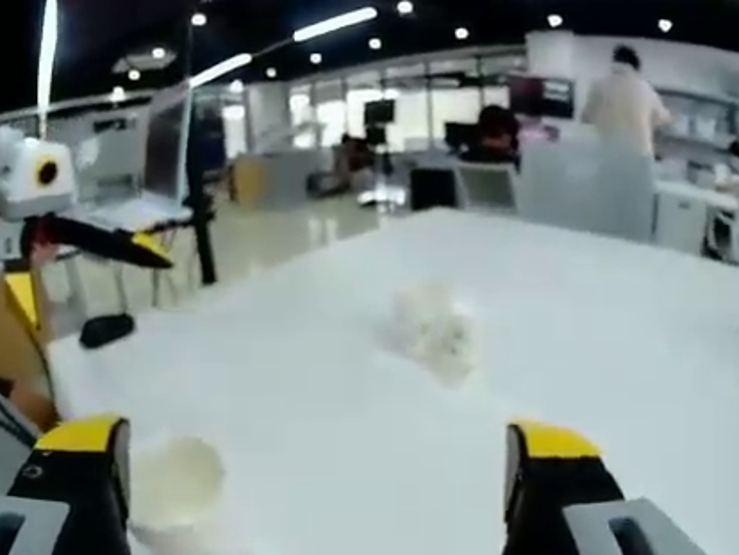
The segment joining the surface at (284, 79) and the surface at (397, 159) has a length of 2.12 m.
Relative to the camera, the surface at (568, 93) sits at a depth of 2.48 m.
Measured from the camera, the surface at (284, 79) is 5.04 m away.
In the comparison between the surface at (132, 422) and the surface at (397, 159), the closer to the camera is the surface at (132, 422).
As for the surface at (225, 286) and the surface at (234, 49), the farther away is the surface at (234, 49).
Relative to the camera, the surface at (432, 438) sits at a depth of 0.33 m.
